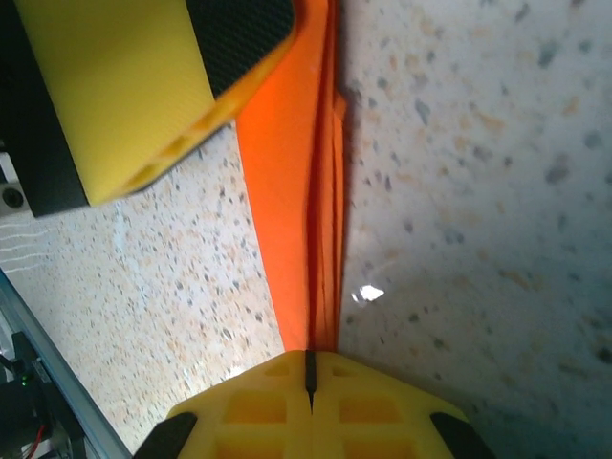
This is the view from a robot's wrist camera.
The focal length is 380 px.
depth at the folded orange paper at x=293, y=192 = 8.5 centimeters.
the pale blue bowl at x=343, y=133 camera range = Can't see any pale blue bowl.
